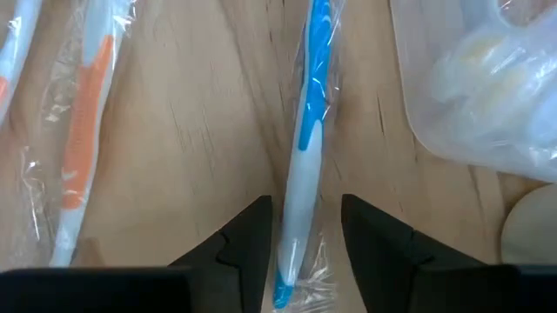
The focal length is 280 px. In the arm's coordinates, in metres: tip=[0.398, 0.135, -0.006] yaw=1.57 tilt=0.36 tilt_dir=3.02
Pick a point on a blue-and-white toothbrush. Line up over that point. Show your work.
Blue-and-white toothbrush: at (306, 148)
Spot straight below the gripper: (311, 204)
Gap right in the image ≈ -0.003 m
Gap up in the image ≈ 0.022 m
Image right, in the arm's axes = (cos(yaw), sin(yaw)) = (cos(1.57), sin(1.57)) = (0.001, 1.000)
Image up, in the arm's axes = (-sin(yaw), cos(yaw)) = (-1.000, 0.001)
Move = gap right × image right + gap up × image up = -0.003 × (0.001, 1.000) + 0.022 × (-1.000, 0.001) = (-0.022, -0.003) m
Goal = tip + move = (0.398, 0.135) + (-0.022, -0.003) = (0.376, 0.132) m
Length of the move = √((-0.022)² + (-0.003)²) = 0.022 m
Lined up before the move (within 0.02 m)? 0.022 ≥ 0.02, so no
